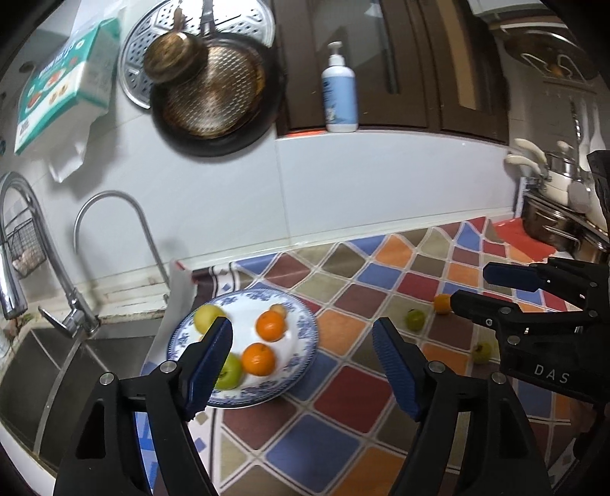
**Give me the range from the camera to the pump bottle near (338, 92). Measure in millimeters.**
333 millimeters

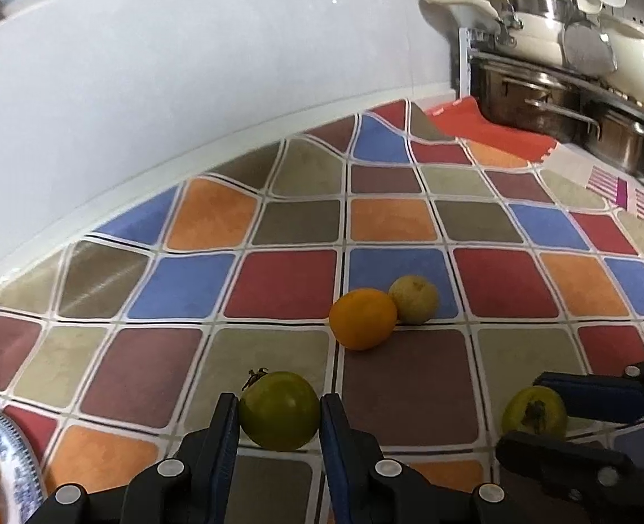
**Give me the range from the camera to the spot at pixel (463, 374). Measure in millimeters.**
160 millimeters

